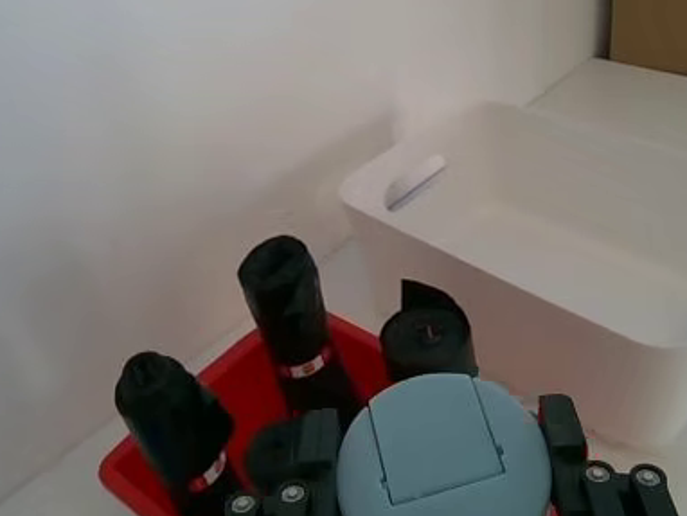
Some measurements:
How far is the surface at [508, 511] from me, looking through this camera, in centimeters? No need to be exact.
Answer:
16cm
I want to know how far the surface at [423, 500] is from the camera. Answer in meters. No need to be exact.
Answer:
0.17m
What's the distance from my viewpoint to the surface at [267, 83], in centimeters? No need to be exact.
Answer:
56cm
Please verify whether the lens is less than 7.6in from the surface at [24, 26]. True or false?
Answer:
false
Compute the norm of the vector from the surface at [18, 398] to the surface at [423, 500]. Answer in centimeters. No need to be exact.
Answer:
42cm
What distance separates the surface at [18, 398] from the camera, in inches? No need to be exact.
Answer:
20in
